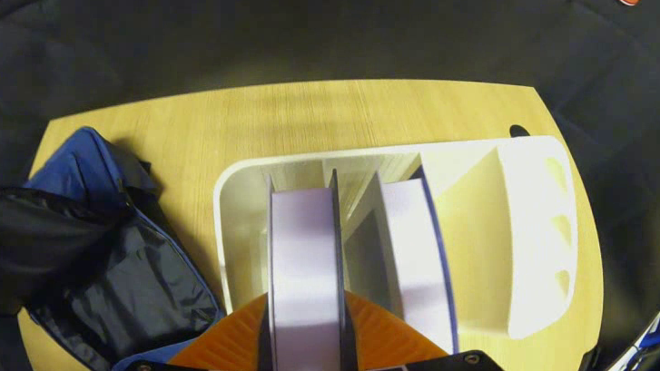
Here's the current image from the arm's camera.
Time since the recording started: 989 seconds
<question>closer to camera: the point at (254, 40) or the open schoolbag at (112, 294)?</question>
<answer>The open schoolbag at (112, 294)</answer>
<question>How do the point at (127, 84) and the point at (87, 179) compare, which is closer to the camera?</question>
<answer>The point at (87, 179)</answer>
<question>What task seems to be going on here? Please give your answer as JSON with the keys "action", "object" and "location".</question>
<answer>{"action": "moving with a gripper", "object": "thick book-like item", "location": "at the cream plastic holder"}</answer>
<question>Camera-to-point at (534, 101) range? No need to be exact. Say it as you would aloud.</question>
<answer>Fifty-seven centimetres</answer>
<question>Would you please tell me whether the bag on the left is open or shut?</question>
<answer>The bag is open.</answer>
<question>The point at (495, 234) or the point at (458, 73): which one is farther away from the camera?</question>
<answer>The point at (458, 73)</answer>
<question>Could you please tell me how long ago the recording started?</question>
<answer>989 seconds ago</answer>
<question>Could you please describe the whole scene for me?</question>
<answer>A light wooden table is seen from above, with a cream-coloured plastic holder on it and a blue and black bag to the left. A gripper with orange fingers is around a thick book-like item, and another similar item leans inside the holder. Dark fabric or flooring surrounds the table.</answer>
